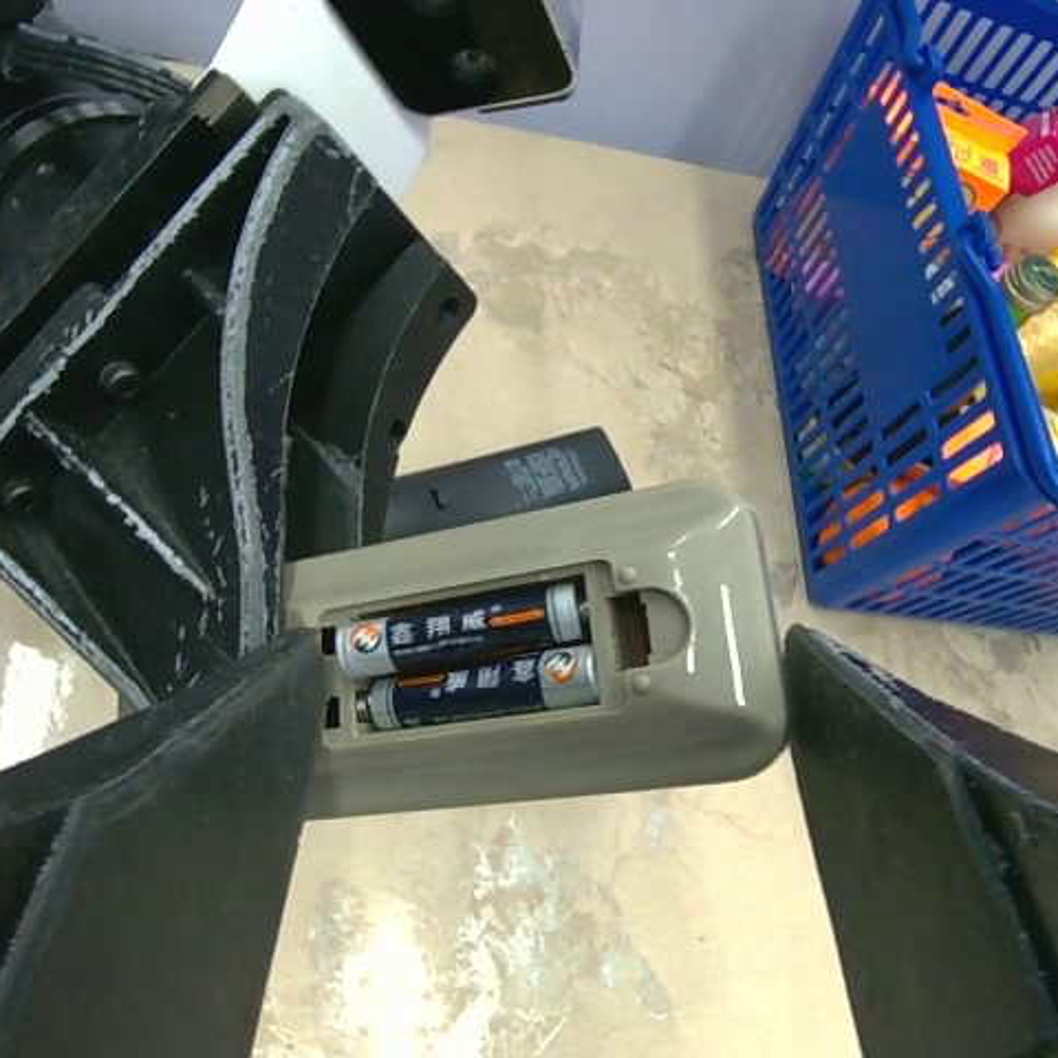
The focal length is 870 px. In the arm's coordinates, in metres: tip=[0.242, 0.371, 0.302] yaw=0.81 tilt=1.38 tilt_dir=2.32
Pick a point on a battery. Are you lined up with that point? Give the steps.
Battery: pixel (523, 684)
Going straight down, the gripper lands at: (553, 646)
Offset right in the image ~ -0.007 m
Offset up in the image ~ -0.009 m
Image right, in the arm's axes = (cos(yaw), sin(yaw)) = (cos(0.81), sin(0.81)) = (0.689, 0.724)
Image up, in the arm's axes = (-sin(yaw), cos(yaw)) = (-0.724, 0.689)
Move = offset right * image right + offset up * image up = -0.007 * (0.689, 0.724) + (-0.009) * (-0.724, 0.689) = (0.002, -0.011) m
Goal = tip + move = (0.242, 0.371) + (0.002, -0.011) = (0.244, 0.360) m
Length of the move = sqrt(0.002**2 + (-0.011)**2) = 0.011 m
Lined up (within 0.02 m)? 0.011 < 0.02, so yes
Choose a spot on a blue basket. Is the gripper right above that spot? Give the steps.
Blue basket: pixel (900, 364)
Going straight down, the gripper lands at: (553, 646)
Offset right in the image ~ 0.239 m
Offset up in the image ~ 0.241 m
Image right, in the arm's axes = (cos(yaw), sin(yaw)) = (cos(0.81), sin(0.81)) = (0.689, 0.724)
Image up, in the arm's axes = (-sin(yaw), cos(yaw)) = (-0.724, 0.689)
Move = offset right * image right + offset up * image up = 0.239 * (0.689, 0.724) + 0.241 * (-0.724, 0.689) = (-0.010, 0.339) m
Goal = tip + move = (0.242, 0.371) + (-0.010, 0.339) = (0.232, 0.710) m
Length of the move = sqrt((-0.010)**2 + 0.339**2) = 0.339 m
Lined up (within 0.02 m)? 0.339 >= 0.02, so no
